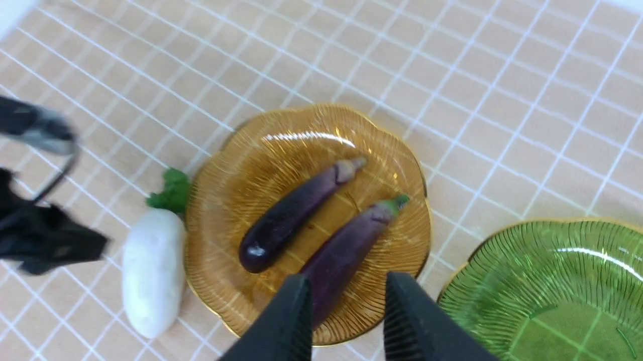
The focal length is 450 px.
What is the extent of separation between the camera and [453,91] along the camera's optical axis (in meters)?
0.501

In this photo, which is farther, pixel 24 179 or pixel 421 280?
pixel 24 179

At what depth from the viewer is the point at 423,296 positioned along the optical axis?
0.100m

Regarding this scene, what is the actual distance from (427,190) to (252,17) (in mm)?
316

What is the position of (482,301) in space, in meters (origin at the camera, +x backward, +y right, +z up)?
(-0.416, 0.138, -0.103)

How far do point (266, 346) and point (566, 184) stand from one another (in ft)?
1.455

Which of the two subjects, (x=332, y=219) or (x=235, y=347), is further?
(x=332, y=219)

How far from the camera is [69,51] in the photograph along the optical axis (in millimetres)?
617

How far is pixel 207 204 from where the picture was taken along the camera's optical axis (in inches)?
18.51

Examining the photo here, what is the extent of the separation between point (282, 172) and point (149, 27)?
29.1 centimetres

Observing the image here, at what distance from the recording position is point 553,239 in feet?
1.353

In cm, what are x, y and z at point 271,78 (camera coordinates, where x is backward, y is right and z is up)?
(-54.4, -7.1, 13.2)

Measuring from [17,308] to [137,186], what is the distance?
7.15 inches

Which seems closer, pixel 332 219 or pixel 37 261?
pixel 37 261

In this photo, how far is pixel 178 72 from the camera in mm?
572

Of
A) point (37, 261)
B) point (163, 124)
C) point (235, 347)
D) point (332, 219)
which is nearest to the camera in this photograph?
point (235, 347)

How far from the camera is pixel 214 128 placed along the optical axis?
53.4 cm

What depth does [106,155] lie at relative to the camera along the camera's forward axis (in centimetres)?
54.7

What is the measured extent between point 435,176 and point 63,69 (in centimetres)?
50.4

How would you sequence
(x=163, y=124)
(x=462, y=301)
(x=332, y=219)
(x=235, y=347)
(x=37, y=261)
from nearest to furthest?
1. (x=235, y=347)
2. (x=37, y=261)
3. (x=462, y=301)
4. (x=332, y=219)
5. (x=163, y=124)

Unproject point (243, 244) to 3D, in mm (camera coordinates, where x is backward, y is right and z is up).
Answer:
(-440, -85, -54)

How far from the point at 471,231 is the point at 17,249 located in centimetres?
37.6

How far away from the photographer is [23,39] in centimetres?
64.1
